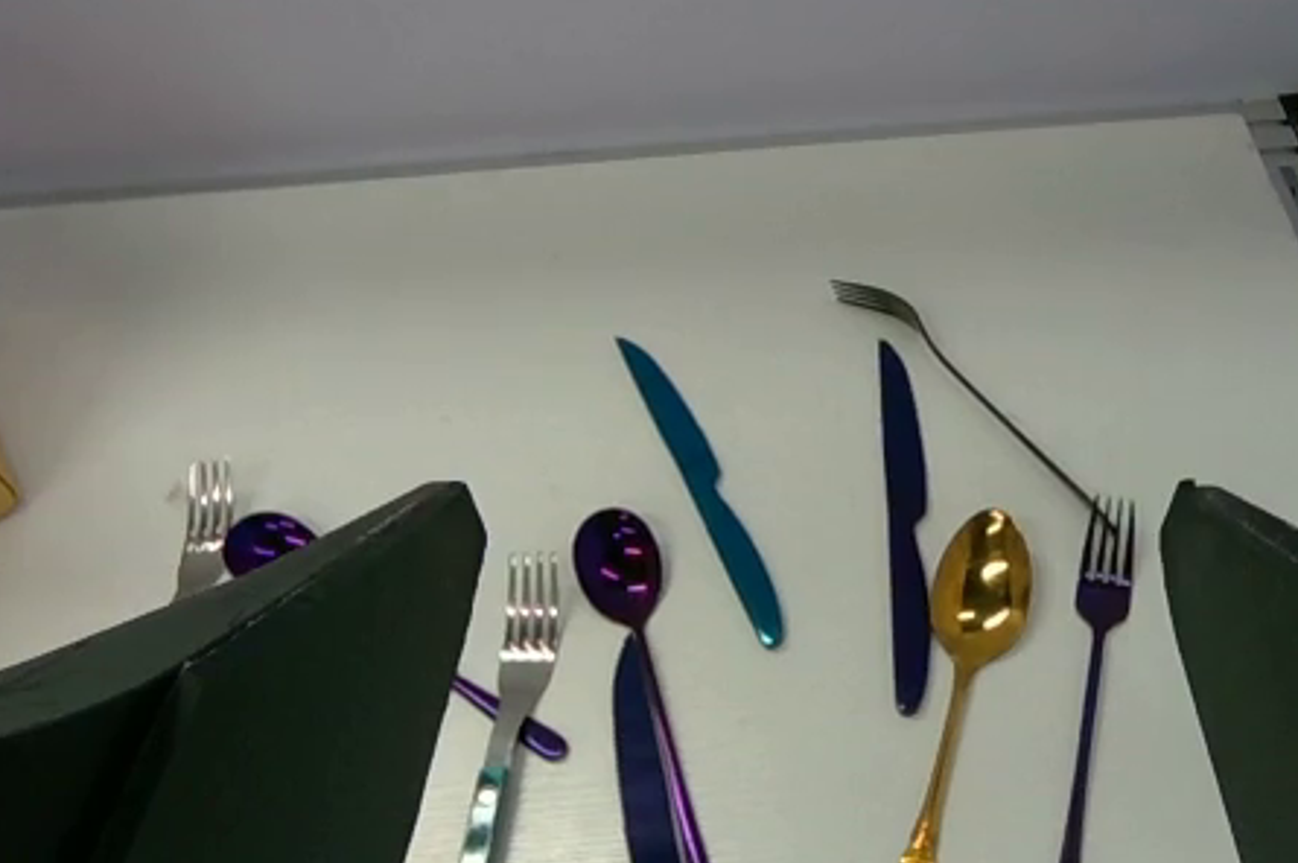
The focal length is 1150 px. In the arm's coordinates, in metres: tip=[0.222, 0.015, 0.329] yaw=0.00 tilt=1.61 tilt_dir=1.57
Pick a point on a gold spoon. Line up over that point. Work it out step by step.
Gold spoon: at (955, 736)
Where the gripper would land: below the image
Gap right in the image ≈ 0.027 m
Gap up in the image ≈ 0.118 m
Image right, in the arm's axes = (cos(yaw), sin(yaw)) = (cos(0.00), sin(0.00)) = (1.000, 0.000)
Image up, in the arm's axes = (-sin(yaw), cos(yaw)) = (0.000, 1.000)
Move = gap right * image right + gap up * image up = 0.027 * (1.000, 0.000) + 0.118 * (0.000, 1.000) = (0.027, 0.118) m
New position = tip + move = (0.222, 0.015) + (0.027, 0.118) = (0.249, 0.133) m
Length of the move = sqrt(0.027^2 + 0.118^2) = 0.121 m
Lined up to begin with (within 0.02 m)? 0.121 >= 0.02, so no
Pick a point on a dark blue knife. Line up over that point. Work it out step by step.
Dark blue knife: at (902, 532)
Where the gripper would land: below the image
Gap right in the image ≈ 0.009 m
Gap up in the image ≈ 0.218 m
Image right, in the arm's axes = (cos(yaw), sin(yaw)) = (cos(0.00), sin(0.00)) = (1.000, 0.000)
Image up, in the arm's axes = (-sin(yaw), cos(yaw)) = (0.000, 1.000)
Move = gap right * image right + gap up * image up = 0.009 * (1.000, 0.000) + 0.218 * (0.000, 1.000) = (0.009, 0.218) m
New position = tip + move = (0.222, 0.015) + (0.009, 0.218) = (0.231, 0.233) m
Length of the move = sqrt(0.009^2 + 0.218^2) = 0.218 m
Lined up to begin with (within 0.02 m)? 0.218 >= 0.02, so no
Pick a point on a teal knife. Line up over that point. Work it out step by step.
Teal knife: at (710, 494)
Where the gripper would land: below the image
Gap right in the image ≈ -0.083 m
Gap up in the image ≈ 0.245 m
Image right, in the arm's axes = (cos(yaw), sin(yaw)) = (cos(0.00), sin(0.00)) = (1.000, 0.000)
Image up, in the arm's axes = (-sin(yaw), cos(yaw)) = (0.000, 1.000)
Move = gap right * image right + gap up * image up = -0.083 * (1.000, 0.000) + 0.245 * (0.000, 1.000) = (-0.083, 0.245) m
New position = tip + move = (0.222, 0.015) + (-0.083, 0.245) = (0.139, 0.260) m
Length of the move = sqrt((-0.083)^2 + 0.245^2) = 0.259 m
Lined up to begin with (within 0.02 m)? 0.259 >= 0.02, so no
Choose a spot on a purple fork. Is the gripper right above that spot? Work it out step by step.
Purple fork: at (1083, 774)
Where the gripper would land: below the image
Gap right in the image ≈ 0.076 m
Gap up in the image ≈ 0.100 m
Image right, in the arm's axes = (cos(yaw), sin(yaw)) = (cos(0.00), sin(0.00)) = (1.000, 0.000)
Image up, in the arm's axes = (-sin(yaw), cos(yaw)) = (0.000, 1.000)
Move = gap right * image right + gap up * image up = 0.076 * (1.000, 0.000) + 0.100 * (0.000, 1.000) = (0.076, 0.100) m
New position = tip + move = (0.222, 0.015) + (0.076, 0.100) = (0.298, 0.115) m
Length of the move = sqrt(0.076^2 + 0.100^2) = 0.126 m
Lined up (within 0.02 m)? 0.126 >= 0.02, so no
